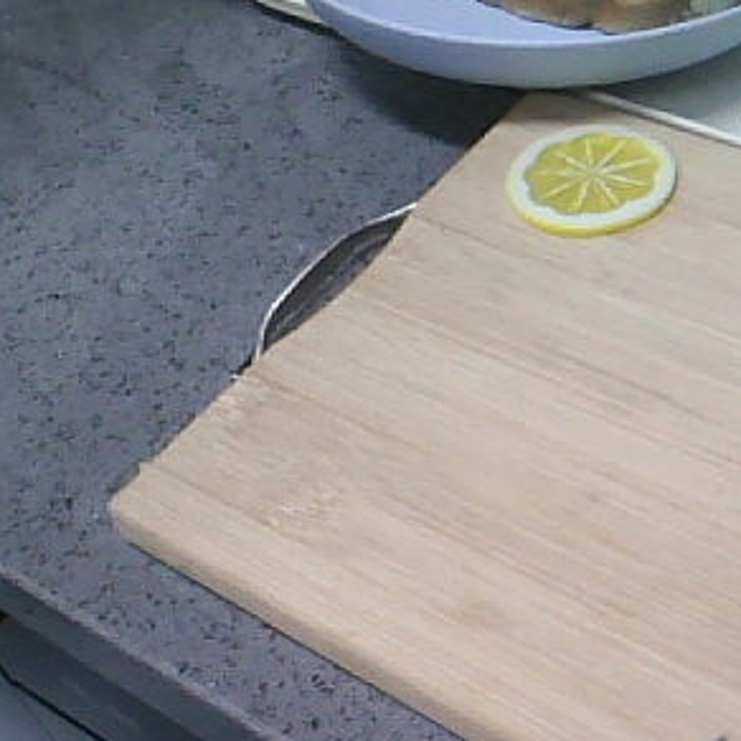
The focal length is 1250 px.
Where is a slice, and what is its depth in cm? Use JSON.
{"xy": [587, 178], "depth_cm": 43.7}
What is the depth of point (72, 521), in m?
0.395
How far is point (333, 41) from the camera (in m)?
0.541
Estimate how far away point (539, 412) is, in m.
0.379
